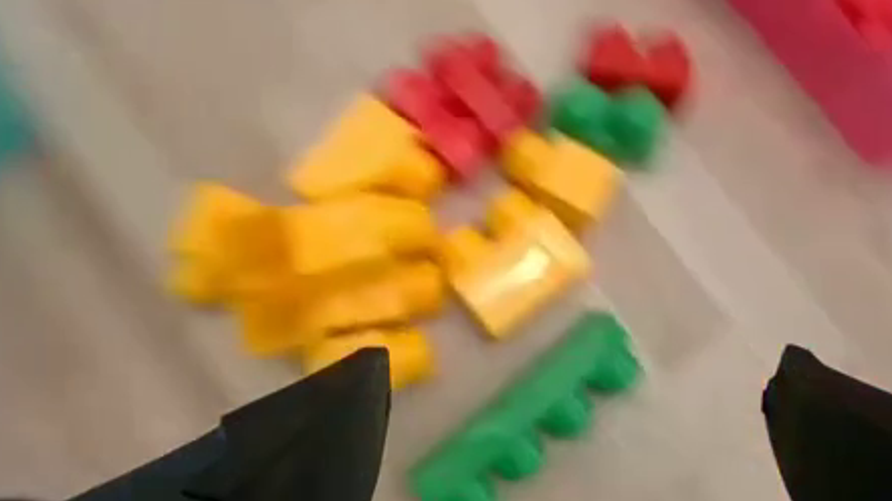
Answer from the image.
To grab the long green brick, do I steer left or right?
left
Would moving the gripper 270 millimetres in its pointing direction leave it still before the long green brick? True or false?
false
